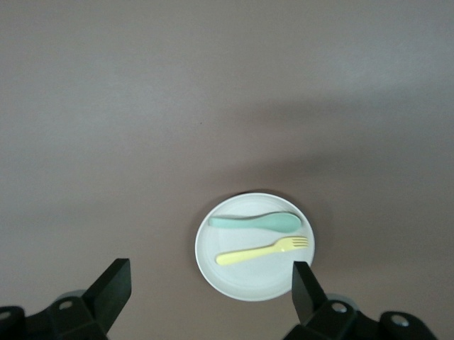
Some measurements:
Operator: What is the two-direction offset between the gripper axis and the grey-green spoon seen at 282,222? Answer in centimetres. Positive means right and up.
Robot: [+9.9, -4.6]
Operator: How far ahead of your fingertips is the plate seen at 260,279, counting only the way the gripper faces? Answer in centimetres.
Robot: 31.5
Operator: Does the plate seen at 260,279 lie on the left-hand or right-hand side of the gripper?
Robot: right
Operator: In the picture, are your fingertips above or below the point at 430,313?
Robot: Above
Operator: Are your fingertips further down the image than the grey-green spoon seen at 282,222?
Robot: Yes
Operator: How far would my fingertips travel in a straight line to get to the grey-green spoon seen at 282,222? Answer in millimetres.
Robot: 311
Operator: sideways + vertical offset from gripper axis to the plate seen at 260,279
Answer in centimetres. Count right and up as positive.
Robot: [+6.6, -15.7]
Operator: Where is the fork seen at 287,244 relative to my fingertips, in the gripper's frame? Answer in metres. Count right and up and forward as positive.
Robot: [+0.111, -0.087, +0.303]
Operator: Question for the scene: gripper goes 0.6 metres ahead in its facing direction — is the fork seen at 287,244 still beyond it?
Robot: No
